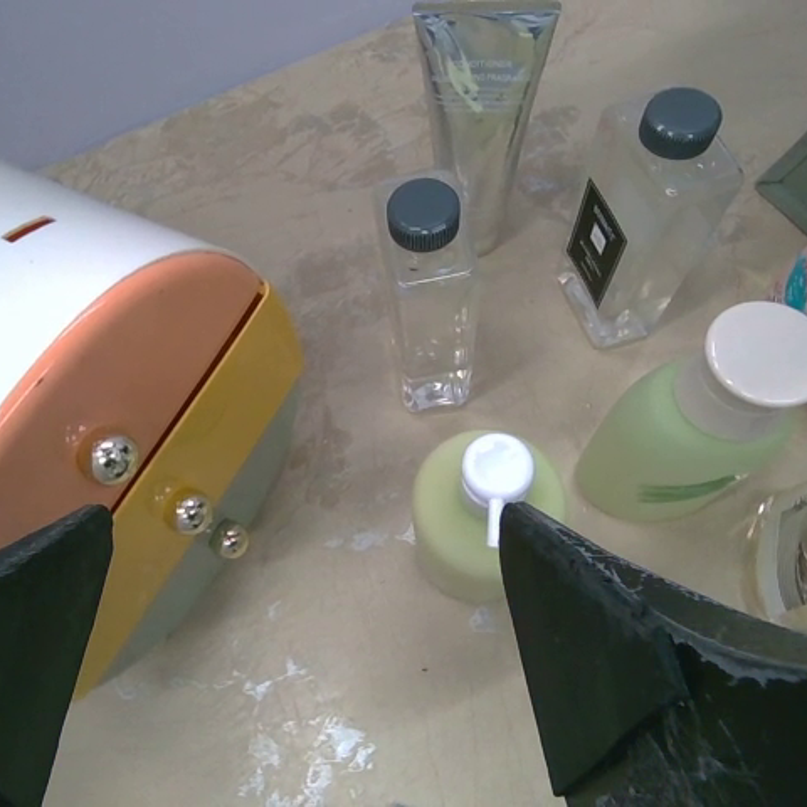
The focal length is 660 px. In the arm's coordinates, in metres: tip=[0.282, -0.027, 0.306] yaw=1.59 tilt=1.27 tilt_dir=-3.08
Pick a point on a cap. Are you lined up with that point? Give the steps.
Cap: at (680, 121)
Where the gripper would land, going straight down: (390, 643)
Error right in the image ≈ 0.161 m
Error up in the image ≈ 0.218 m
Image right, in the arm's axes = (cos(yaw), sin(yaw)) = (cos(1.59), sin(1.59)) = (-0.019, 1.000)
Image up, in the arm's axes = (-sin(yaw), cos(yaw)) = (-1.000, -0.019)
Move = error right × image right + error up × image up = 0.161 × (-0.019, 1.000) + 0.218 × (-1.000, -0.019) = (-0.221, 0.157) m
Goal = tip + move = (0.282, -0.027) + (-0.221, 0.157) = (0.061, 0.130) m
Distance to move = √((-0.221)² + 0.157²) = 0.271 m
Lined up (within 0.02 m)? 0.271 ≥ 0.02, so no
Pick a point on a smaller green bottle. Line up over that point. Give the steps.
Smaller green bottle: at (710, 416)
Where the gripper would land, going straight down: (390, 643)
Error right in the image ≈ 0.154 m
Error up in the image ≈ 0.077 m
Image right, in the arm's axes = (cos(yaw), sin(yaw)) = (cos(1.59), sin(1.59)) = (-0.019, 1.000)
Image up, in the arm's axes = (-sin(yaw), cos(yaw)) = (-1.000, -0.019)
Move = error right × image right + error up × image up = 0.154 × (-0.019, 1.000) + 0.077 × (-1.000, -0.019) = (-0.080, 0.153) m
Goal = tip + move = (0.282, -0.027) + (-0.080, 0.153) = (0.202, 0.126) m
Distance to move = √((-0.080)² + 0.153²) = 0.173 m
Lined up before moving (within 0.02 m)? 0.173 ≥ 0.02, so no
